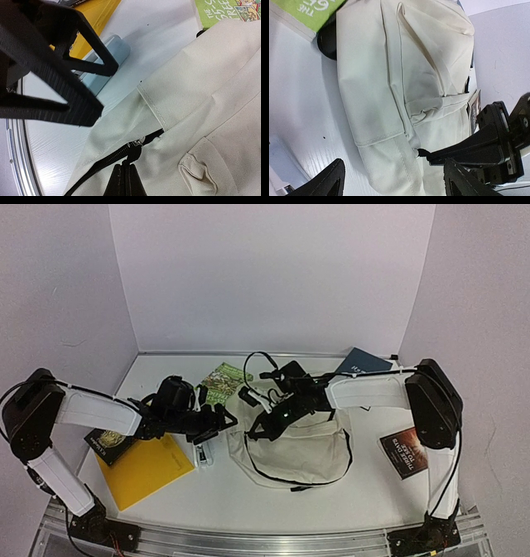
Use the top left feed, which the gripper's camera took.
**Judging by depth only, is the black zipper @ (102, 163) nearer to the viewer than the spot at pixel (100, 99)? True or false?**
True.

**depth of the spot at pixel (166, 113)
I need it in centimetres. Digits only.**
11.6

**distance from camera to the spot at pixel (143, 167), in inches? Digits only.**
4.7

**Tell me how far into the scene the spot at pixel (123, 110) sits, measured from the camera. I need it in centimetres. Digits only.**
13.3

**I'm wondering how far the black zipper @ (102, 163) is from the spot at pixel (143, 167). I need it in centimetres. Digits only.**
3.8

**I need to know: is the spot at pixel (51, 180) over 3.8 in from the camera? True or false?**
True.

